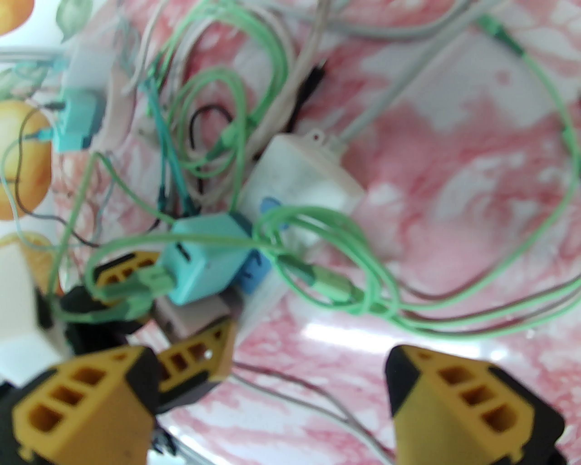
Depth-wise, the point at (278, 421) or the point at (321, 149): which comes first? Answer: the point at (321, 149)
What depth does the camera see the point at (271, 26) at? Answer: 17.1 cm
So how far away from us is the point at (455, 155) in this picture? Answer: 12.6 cm
Which one is more in the foreground, the point at (183, 61) or the point at (260, 275)? Answer: the point at (260, 275)
